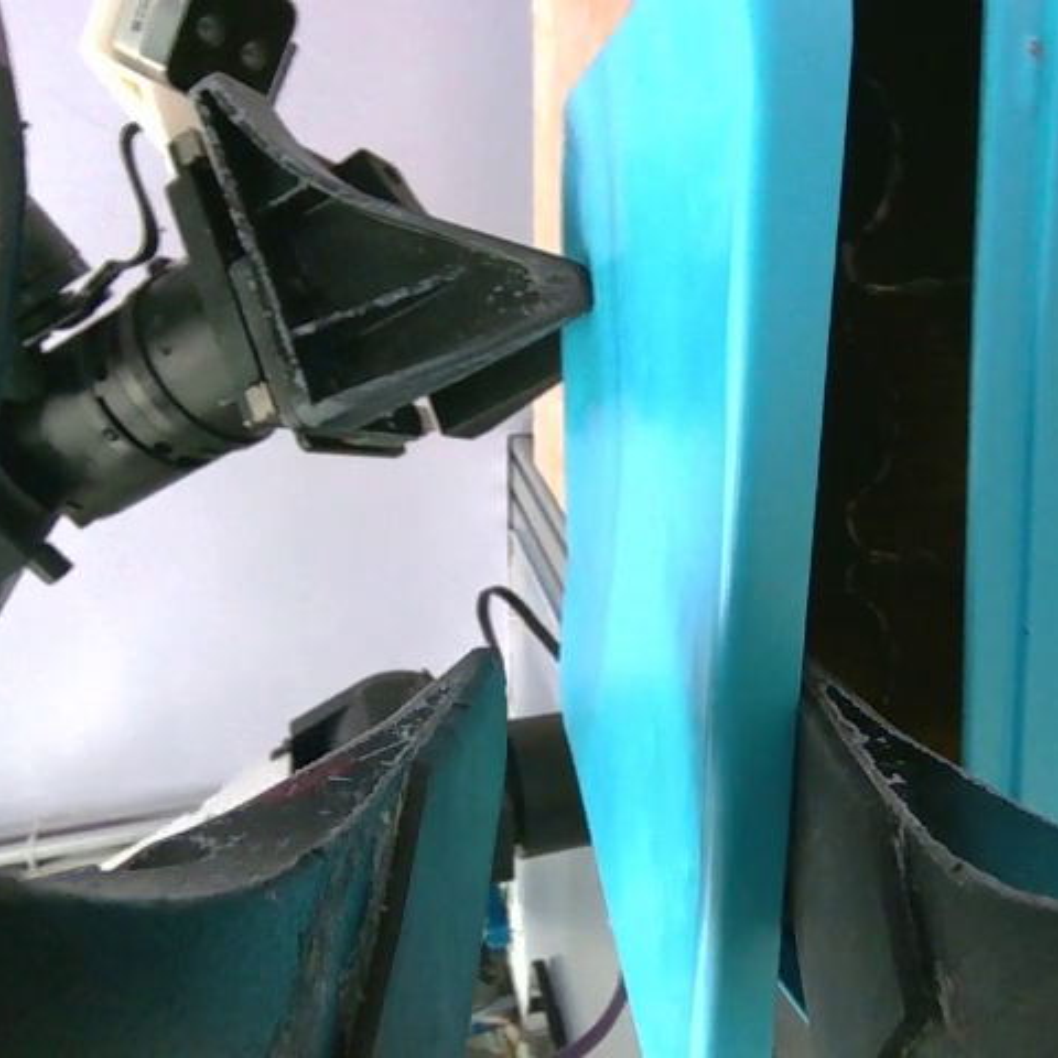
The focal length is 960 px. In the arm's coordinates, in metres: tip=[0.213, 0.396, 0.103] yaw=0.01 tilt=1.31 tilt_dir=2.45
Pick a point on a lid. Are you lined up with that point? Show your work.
Lid: at (704, 441)
Where the gripper would land if lowered straight down: (658, 664)
Offset right in the picture ≈ 0.022 m
Offset up in the picture ≈ 0.037 m
Picture right, in the arm's axes = (cos(yaw), sin(yaw)) = (cos(0.01), sin(0.01)) = (1.000, 0.010)
Picture up, in the arm's axes = (-sin(yaw), cos(yaw)) = (-0.010, 1.000)
Move = offset right × picture right + offset up × picture up = 0.022 × (1.000, 0.010) + 0.037 × (-0.010, 1.000) = (0.022, 0.037) m
Target = tip + move = (0.213, 0.396) + (0.022, 0.037) = (0.235, 0.433) m
Distance to move = √(0.022² + 0.037²) = 0.043 m
Lined up (within 0.02 m)? 0.043 ≥ 0.02, so no
